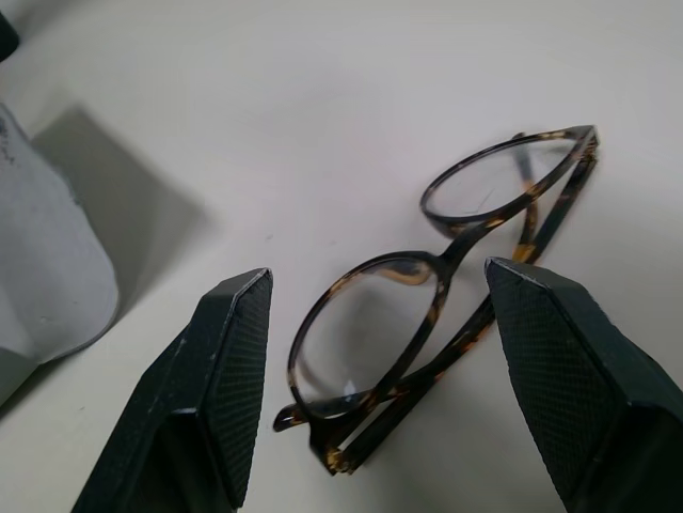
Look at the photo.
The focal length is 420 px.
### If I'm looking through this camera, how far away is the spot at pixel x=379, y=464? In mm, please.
110

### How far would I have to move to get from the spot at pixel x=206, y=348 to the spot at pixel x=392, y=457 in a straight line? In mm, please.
68

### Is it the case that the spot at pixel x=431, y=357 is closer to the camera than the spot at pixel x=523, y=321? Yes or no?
no

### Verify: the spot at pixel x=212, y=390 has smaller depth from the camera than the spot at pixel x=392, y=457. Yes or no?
yes

